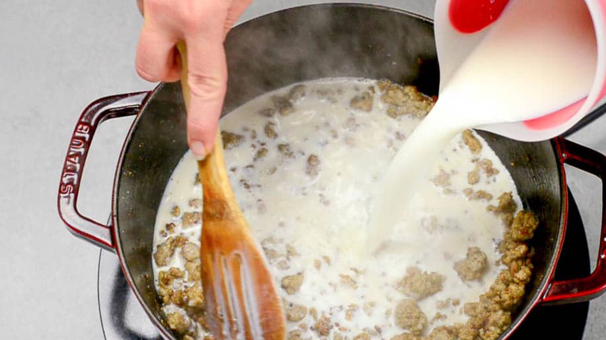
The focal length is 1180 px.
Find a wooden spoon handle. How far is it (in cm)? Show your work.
Location: (211, 161)
Edge pixels: (178, 43), (228, 219)
Size in pixels = √((228 − 178)² + (219 − 43)²) = 183 px
Actual size ≈ 9.2 cm
Depth = focal length × actual size ÷ size in pixels = 1180 × 9.2 ÷ 183 = 59.3 cm
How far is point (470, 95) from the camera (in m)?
0.588
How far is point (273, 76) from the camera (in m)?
0.709
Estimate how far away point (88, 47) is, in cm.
76.6
